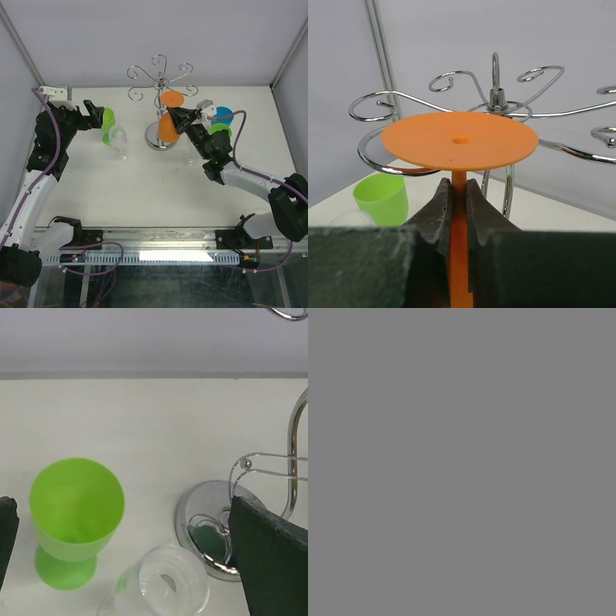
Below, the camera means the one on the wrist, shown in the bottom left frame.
**Report the distance the lime-green plastic cup at 76,514 lies ahead of the fingertips along the gripper's heading.
[A] 12.0cm [B] 22.1cm**
[A]

**Tell me whether the lime-green plastic cup at 76,514 is left or right of the end effector.
[A] left [B] right**
[A]

